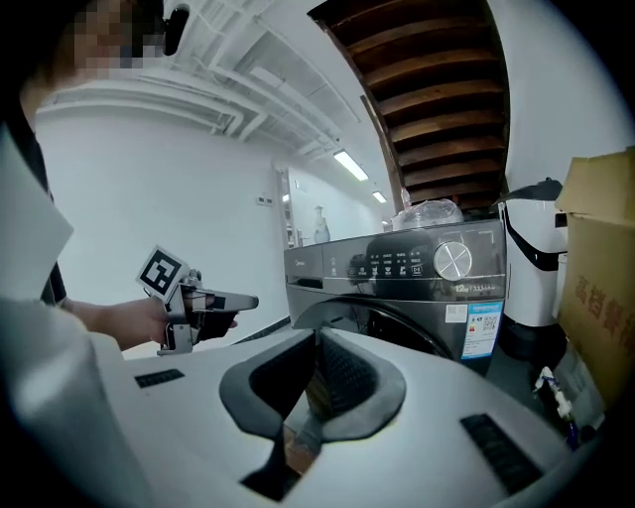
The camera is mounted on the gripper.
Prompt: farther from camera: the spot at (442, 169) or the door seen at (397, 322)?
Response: The spot at (442, 169).

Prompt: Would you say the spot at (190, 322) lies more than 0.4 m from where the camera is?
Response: No.

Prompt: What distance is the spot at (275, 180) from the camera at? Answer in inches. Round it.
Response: 68 in.

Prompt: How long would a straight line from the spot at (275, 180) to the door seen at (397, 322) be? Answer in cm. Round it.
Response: 194 cm.

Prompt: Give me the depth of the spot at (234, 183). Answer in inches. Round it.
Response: 52 in.

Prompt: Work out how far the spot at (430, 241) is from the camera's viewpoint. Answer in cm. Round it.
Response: 23 cm.

